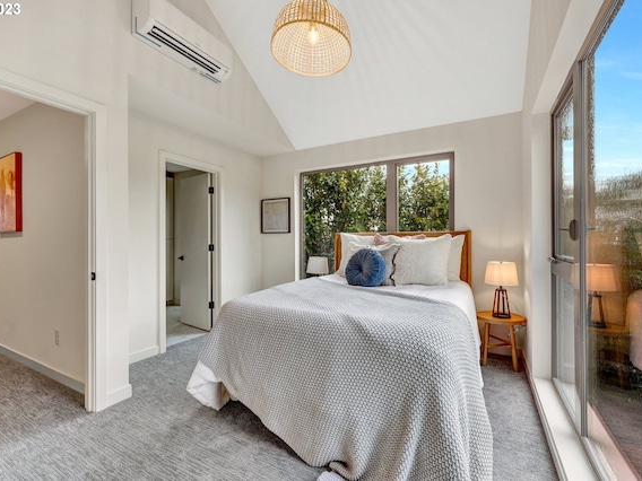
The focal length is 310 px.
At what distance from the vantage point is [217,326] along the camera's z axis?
1.99 metres

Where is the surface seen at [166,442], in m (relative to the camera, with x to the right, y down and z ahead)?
(-0.84, 1.11, 1.74)

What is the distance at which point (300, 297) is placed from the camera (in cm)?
206

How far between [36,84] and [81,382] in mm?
2007

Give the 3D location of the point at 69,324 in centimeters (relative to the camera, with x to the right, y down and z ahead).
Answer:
(-189, 64, 242)

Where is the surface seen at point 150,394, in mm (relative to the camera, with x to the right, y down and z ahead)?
(-1233, 1124, 2314)

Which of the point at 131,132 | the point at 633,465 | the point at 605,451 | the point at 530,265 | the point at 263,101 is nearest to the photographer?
the point at 633,465

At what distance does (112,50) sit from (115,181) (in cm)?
92

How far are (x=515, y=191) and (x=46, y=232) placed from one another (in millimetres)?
4143

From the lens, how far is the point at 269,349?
1.72 m

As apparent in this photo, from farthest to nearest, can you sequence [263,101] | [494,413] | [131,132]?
[263,101]
[131,132]
[494,413]

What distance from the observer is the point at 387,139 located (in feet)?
11.8

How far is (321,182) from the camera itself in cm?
420

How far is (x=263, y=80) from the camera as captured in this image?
11.4ft

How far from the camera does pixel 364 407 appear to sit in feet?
4.56

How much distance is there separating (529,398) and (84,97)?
3604 millimetres

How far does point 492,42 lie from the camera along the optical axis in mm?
2473

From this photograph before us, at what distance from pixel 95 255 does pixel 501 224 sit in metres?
3.37

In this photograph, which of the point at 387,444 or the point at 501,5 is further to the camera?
the point at 501,5

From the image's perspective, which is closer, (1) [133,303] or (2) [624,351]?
(2) [624,351]

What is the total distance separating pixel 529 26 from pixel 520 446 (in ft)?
9.27

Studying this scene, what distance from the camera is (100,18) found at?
2166mm

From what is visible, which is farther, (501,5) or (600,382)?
(501,5)
